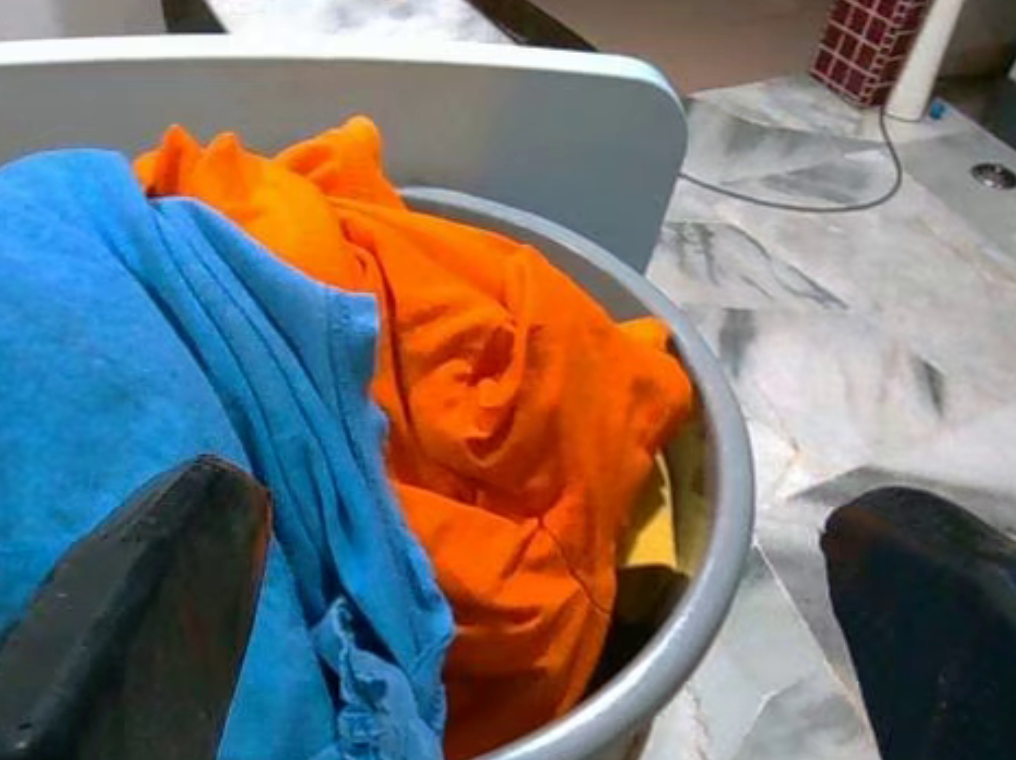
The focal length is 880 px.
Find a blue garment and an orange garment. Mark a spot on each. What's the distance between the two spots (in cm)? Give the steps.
Blue garment: pixel (9, 343), depth ≈ 24.1 cm
Orange garment: pixel (529, 407), depth ≈ 29.4 cm
Difference across the image ≈ 14.8 cm
Depth difference = 29.4 - 24.1 = 5.3 cm
Total distance = √(difference across the image² + depth difference²) = √(14.8² + 5.3²) = 15.7 cm
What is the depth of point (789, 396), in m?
1.21
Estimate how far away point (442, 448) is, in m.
0.29
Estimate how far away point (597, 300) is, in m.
0.42
